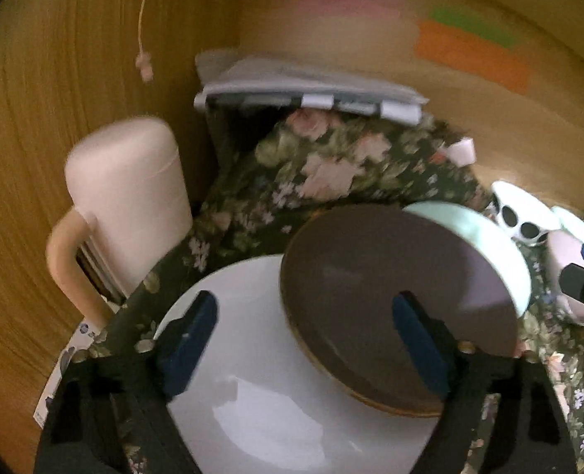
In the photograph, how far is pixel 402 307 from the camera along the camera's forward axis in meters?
0.097

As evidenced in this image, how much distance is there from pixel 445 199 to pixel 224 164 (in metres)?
0.287

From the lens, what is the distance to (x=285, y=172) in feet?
0.804

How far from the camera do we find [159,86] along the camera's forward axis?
0.581ft

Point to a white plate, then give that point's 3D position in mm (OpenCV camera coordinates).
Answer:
[264,373], at (-19, 90, 150)

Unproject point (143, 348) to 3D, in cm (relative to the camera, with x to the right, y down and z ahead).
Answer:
(-5.3, 4.0, 7.3)

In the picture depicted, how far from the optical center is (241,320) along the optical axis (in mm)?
175

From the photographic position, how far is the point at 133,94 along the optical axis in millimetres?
153

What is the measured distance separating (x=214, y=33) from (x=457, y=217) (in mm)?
391

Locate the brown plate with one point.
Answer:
[388,303]

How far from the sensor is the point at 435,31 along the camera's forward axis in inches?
8.69

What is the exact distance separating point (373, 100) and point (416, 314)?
0.618 feet

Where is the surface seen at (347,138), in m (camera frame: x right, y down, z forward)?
(0.052, -0.094, 0.225)

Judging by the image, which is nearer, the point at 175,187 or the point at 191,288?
the point at 175,187

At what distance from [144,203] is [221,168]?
199mm

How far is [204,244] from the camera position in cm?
18.4

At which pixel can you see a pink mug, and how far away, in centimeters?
(127, 191), 11.5 centimeters

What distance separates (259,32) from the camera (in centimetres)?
28.2

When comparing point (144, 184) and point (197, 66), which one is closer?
point (144, 184)

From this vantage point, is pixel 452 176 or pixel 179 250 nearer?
pixel 179 250
